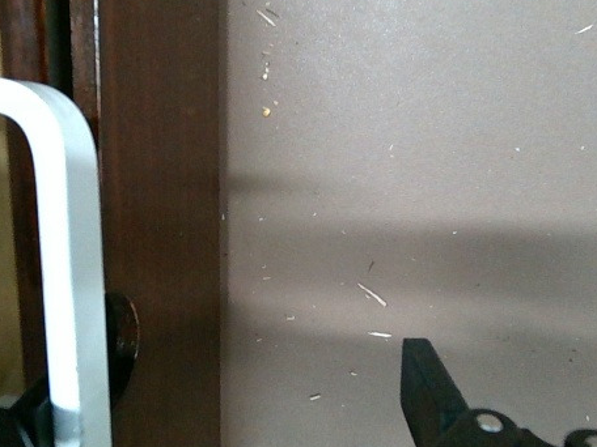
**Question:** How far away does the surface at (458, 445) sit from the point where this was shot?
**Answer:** about 102 millimeters

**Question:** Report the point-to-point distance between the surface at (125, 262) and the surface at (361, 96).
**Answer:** about 135 millimeters

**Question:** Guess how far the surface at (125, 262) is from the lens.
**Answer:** about 165 millimeters

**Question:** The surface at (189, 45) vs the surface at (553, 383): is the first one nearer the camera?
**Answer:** yes

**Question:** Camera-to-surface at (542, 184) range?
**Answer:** about 231 millimeters

